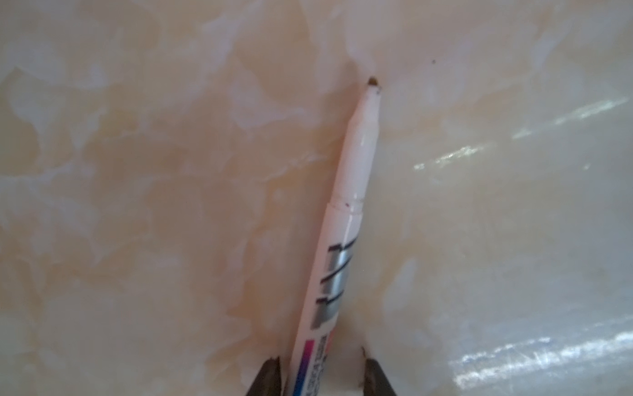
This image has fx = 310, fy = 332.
<question>Need depth of the spot at (500, 137) from the camera. Use a full sentence.</question>
<answer>The camera sees the spot at (500, 137) at a depth of 78 mm.</answer>
<question>Okay, how far behind the spot at (400, 62) does the spot at (80, 328) sit? Use a full sentence.</question>
<answer>Subtracting the depth of the spot at (400, 62) from that of the spot at (80, 328) gives 33 mm.</answer>
<question>I'd like to know the distance between the spot at (80, 328) and the spot at (400, 62). Use a full sentence.</question>
<answer>The vector from the spot at (80, 328) to the spot at (400, 62) has a length of 137 mm.</answer>
<question>How far does the spot at (189, 306) lie from the point of view of this shot? Use a full sentence.</question>
<answer>The camera is separated from the spot at (189, 306) by 103 mm.</answer>
